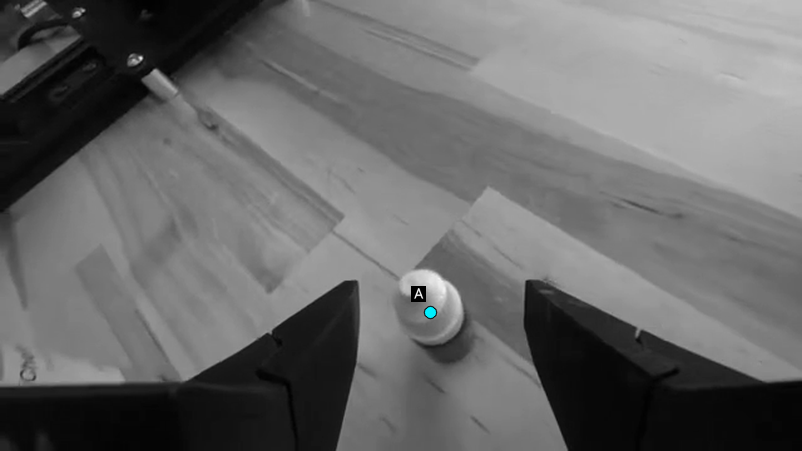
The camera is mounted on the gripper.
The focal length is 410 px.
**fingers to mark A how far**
Mark A is 0.5 in away.

